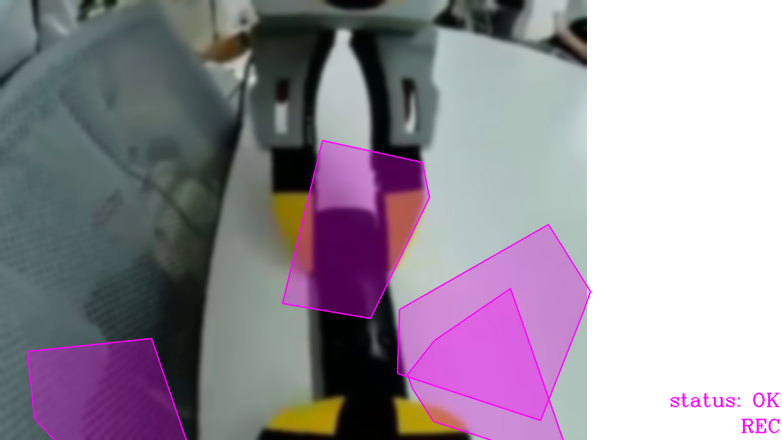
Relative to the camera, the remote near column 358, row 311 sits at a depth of 5.5 inches.
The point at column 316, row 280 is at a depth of 6.6 inches.
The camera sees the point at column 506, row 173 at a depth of 8.8 inches.
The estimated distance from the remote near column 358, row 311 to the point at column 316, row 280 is 1.4 inches.
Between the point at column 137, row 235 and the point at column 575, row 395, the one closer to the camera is the point at column 575, row 395.
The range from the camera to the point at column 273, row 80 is 5.3 inches.
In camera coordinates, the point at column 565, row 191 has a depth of 8.0 inches.
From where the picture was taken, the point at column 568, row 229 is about 6.9 inches away.
